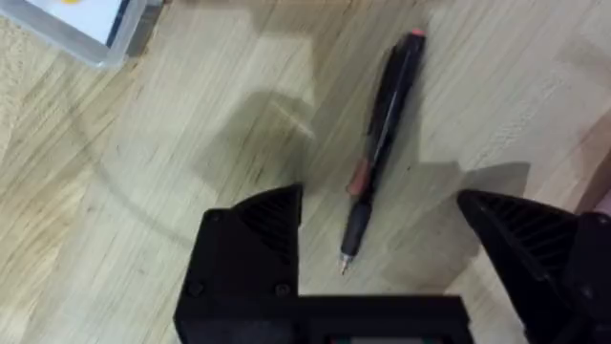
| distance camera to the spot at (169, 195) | 20.6 cm |
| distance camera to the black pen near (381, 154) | 19.2 cm |
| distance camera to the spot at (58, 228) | 21.3 cm |
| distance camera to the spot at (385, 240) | 21.9 cm |
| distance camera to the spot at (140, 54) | 18.0 cm |
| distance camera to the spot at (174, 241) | 21.7 cm |
